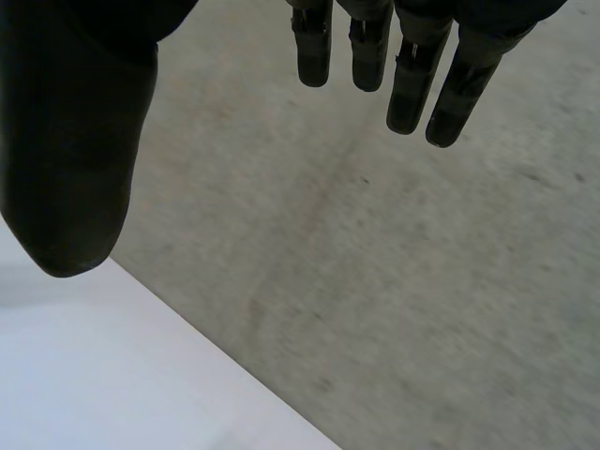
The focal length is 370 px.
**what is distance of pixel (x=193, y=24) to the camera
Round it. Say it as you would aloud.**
eighty-two centimetres

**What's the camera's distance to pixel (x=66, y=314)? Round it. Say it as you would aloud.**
fifty-eight centimetres

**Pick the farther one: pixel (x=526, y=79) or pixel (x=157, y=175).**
pixel (x=157, y=175)

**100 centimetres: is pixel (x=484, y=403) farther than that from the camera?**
no

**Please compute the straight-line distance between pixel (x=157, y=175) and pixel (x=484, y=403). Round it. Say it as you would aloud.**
seventy-six centimetres

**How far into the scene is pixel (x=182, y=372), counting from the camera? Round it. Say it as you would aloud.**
sixty centimetres

